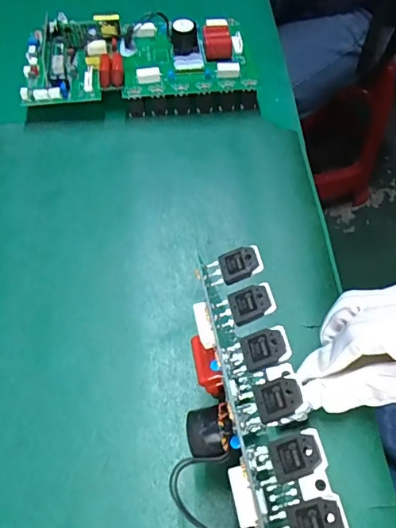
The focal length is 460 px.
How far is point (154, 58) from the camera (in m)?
0.446
